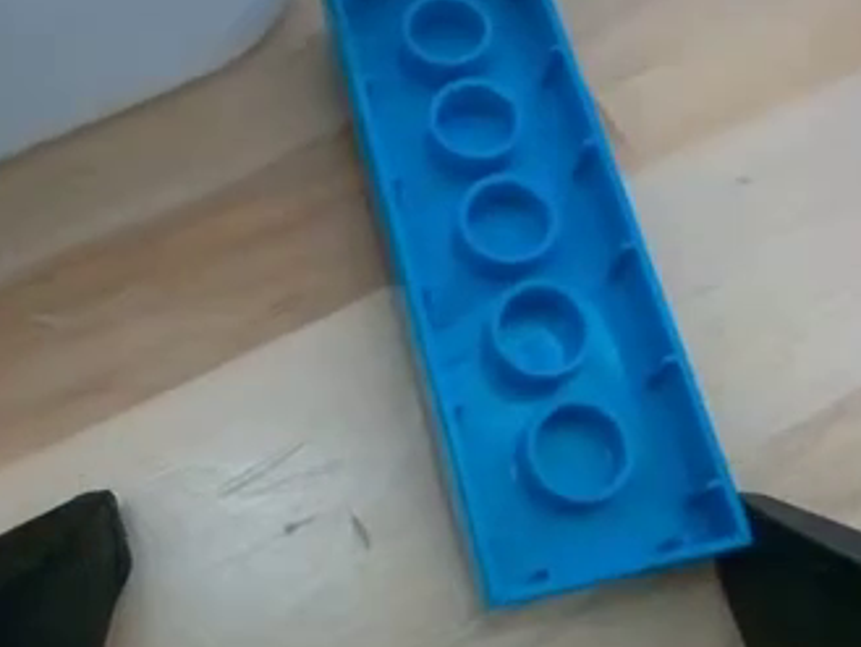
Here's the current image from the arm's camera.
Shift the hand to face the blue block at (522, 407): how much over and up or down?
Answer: Right 0.9 centimeters, up 2.0 centimeters.
